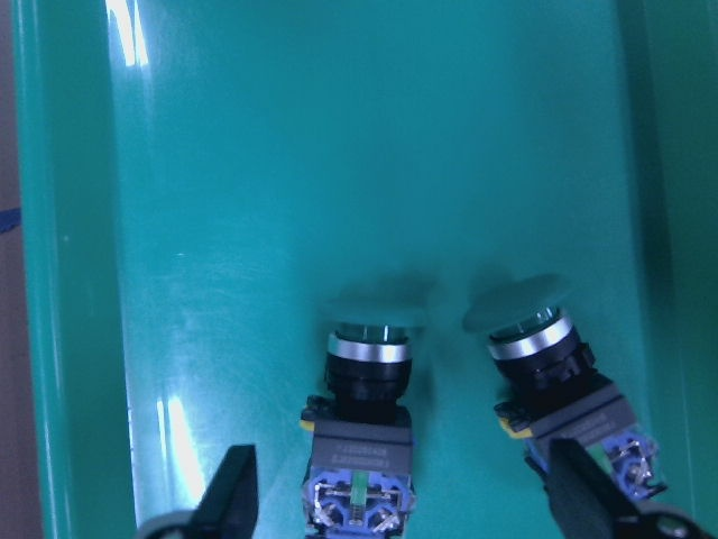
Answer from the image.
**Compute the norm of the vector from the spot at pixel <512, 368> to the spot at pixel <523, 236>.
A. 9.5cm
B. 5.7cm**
B

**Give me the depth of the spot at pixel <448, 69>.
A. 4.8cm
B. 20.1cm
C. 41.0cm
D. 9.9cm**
B

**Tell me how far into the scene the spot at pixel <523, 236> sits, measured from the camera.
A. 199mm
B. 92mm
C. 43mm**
A

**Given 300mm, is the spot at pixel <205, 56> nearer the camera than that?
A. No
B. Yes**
B

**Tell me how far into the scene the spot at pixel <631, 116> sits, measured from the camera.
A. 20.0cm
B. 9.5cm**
A

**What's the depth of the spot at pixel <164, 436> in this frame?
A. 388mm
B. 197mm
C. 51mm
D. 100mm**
B

